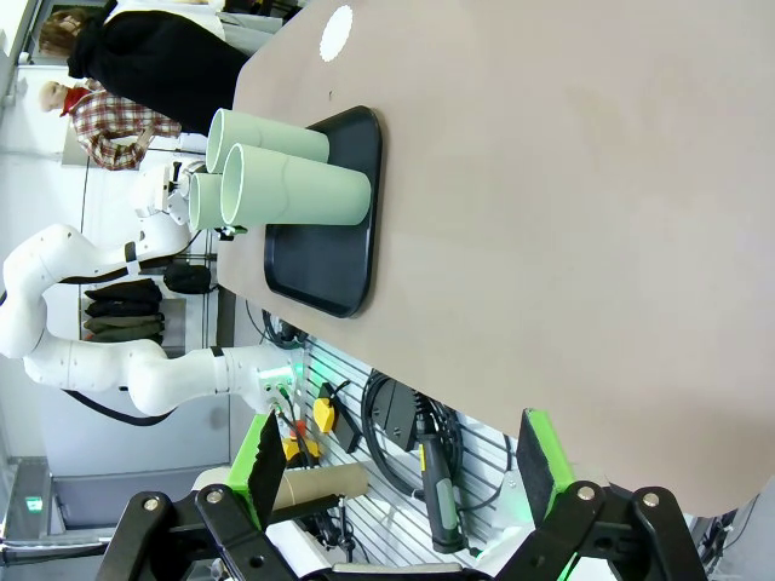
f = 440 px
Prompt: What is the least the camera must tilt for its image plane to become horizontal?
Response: 54 deg.

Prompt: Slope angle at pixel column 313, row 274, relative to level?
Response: 1 deg.

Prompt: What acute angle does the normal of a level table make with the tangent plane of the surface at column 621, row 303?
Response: 90 deg.

